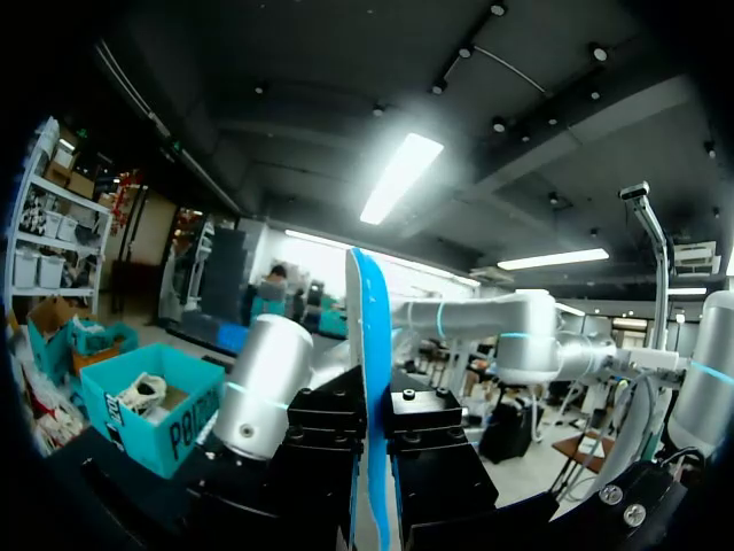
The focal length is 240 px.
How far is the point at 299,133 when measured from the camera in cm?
239.7

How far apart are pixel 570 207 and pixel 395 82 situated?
8.653 feet

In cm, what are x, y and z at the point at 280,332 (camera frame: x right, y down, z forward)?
(-12.1, 6.6, 29.6)

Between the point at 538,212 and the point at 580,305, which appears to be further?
the point at 580,305

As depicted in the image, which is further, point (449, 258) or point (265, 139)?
point (449, 258)

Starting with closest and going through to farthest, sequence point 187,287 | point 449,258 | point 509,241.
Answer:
point 187,287
point 509,241
point 449,258

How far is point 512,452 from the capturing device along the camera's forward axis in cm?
141.8

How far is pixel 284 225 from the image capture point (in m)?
4.40

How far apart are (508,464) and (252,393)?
2.37 meters

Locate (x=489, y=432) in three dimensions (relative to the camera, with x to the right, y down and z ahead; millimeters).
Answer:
(1007, 1309, 1641)

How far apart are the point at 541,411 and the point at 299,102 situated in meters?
3.69

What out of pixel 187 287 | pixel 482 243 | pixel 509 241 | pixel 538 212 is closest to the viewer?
pixel 538 212

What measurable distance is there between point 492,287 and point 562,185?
3.09 meters

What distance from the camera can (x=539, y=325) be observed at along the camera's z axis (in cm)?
37.5

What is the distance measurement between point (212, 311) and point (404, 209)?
10.076ft

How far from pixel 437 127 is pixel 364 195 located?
183.1 cm

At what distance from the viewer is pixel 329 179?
133.23 inches

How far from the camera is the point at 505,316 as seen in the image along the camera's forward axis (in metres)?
0.42

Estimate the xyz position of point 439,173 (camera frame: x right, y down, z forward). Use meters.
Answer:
(0.804, -1.306, 2.663)

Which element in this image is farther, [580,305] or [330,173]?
[580,305]

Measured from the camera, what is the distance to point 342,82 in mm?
1644

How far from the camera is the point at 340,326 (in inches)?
120.03

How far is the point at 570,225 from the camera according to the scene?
2.61 m
